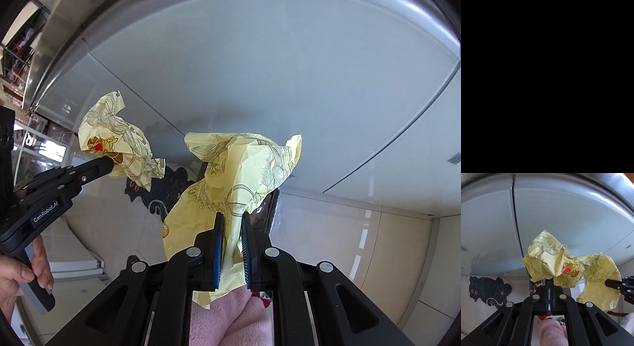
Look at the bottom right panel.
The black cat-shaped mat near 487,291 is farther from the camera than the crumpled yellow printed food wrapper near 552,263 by 52.9 cm.
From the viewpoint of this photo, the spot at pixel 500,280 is 68.6 cm away.
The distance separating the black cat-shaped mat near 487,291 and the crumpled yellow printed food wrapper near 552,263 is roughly 84.1 cm.
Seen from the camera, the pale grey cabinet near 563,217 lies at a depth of 14.9 cm.
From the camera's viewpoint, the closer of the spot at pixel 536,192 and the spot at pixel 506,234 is the spot at pixel 536,192.
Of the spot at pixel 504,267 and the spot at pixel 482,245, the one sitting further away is the spot at pixel 504,267.
